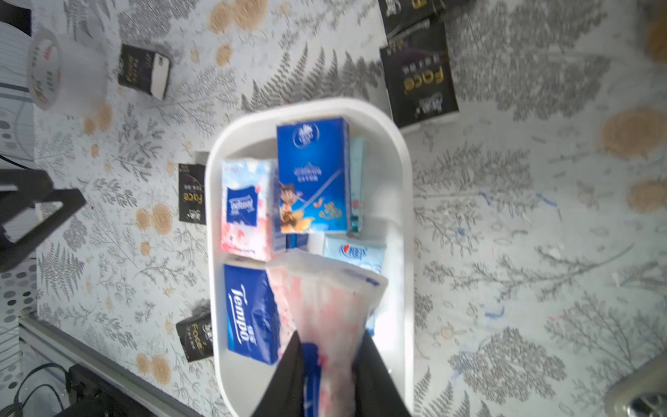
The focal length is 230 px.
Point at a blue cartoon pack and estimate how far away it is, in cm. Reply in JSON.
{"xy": [313, 144], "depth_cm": 16.1}
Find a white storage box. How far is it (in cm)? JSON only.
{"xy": [246, 139], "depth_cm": 18.3}
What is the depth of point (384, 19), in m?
0.178
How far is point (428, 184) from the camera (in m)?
0.195
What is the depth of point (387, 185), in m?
0.206
